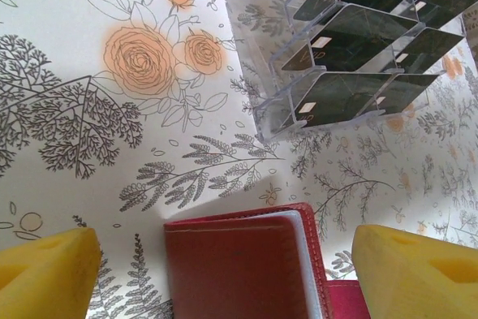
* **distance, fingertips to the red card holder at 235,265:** 0.02 meters
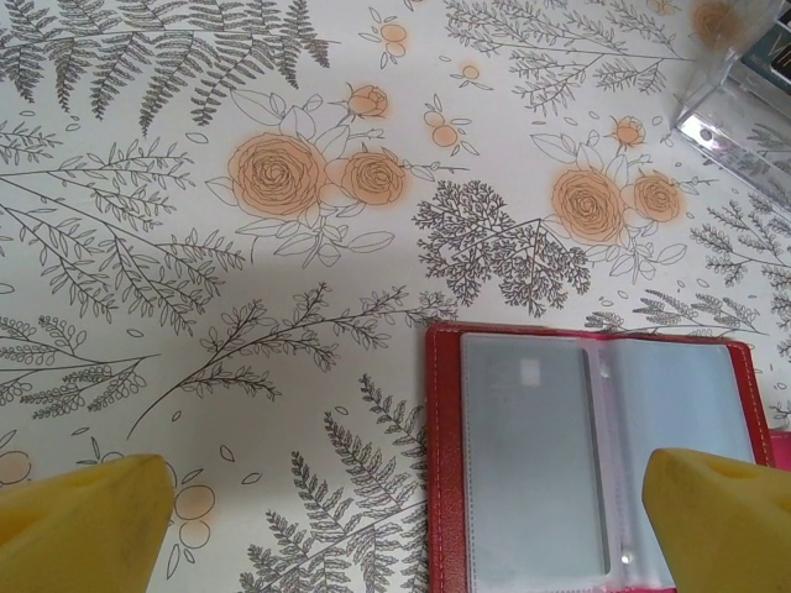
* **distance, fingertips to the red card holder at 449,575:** 0.10 meters
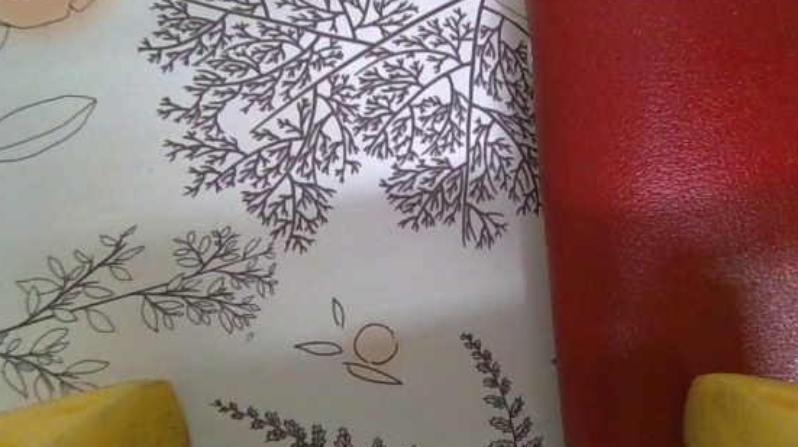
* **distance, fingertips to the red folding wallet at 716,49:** 0.07 meters
